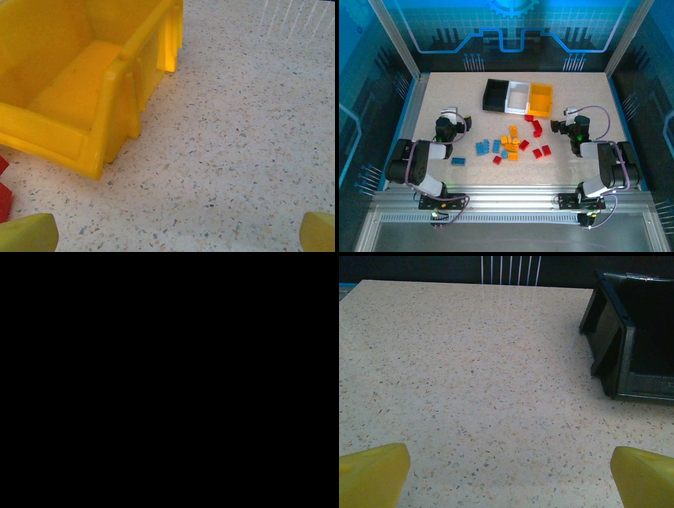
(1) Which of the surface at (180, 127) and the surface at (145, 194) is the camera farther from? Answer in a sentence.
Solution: It would be the surface at (180, 127).
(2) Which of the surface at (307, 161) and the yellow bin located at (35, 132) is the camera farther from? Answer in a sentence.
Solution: It would be the surface at (307, 161).
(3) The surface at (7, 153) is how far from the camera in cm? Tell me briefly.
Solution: Roughly 20.0 centimeters.
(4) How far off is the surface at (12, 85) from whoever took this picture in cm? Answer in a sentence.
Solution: It's roughly 20.5 centimeters from the lens.
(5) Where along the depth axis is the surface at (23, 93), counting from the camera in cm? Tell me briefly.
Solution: Roughly 21.7 centimeters.
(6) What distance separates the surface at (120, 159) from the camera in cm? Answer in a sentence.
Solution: The camera is 19.4 centimeters from the surface at (120, 159).
